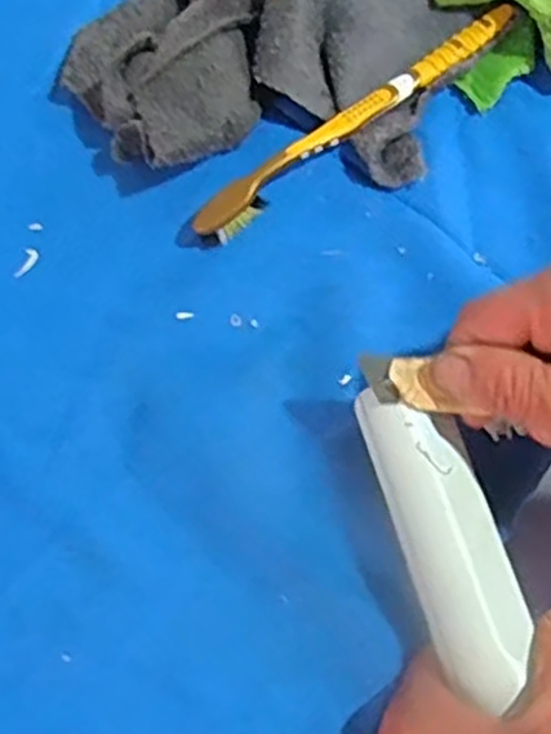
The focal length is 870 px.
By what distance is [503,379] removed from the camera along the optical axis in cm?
30.0

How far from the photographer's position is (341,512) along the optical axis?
13.63 inches

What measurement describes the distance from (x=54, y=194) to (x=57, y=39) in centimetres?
8.9

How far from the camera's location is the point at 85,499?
357 mm

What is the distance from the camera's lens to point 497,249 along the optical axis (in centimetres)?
37.8

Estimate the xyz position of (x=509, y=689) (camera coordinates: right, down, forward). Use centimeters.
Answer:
(7.7, 10.6, 29.8)

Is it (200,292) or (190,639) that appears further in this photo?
(200,292)

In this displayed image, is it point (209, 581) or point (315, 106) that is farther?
point (315, 106)

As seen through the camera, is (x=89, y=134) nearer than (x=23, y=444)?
No

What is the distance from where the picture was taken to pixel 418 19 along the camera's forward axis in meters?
0.41

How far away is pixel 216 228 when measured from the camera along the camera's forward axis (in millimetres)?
381

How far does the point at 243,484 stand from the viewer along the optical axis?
0.35 m

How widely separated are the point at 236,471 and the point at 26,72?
9.01 inches

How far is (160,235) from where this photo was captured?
0.39 metres

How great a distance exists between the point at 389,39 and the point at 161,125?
118mm

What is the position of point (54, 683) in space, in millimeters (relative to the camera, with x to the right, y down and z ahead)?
(-83, 118, 337)

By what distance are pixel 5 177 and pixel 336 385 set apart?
18.6cm

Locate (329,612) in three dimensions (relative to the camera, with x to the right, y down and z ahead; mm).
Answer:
(20, 92, 336)

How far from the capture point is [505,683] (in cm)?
29.9

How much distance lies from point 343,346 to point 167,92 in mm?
138

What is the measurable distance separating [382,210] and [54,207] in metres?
0.15
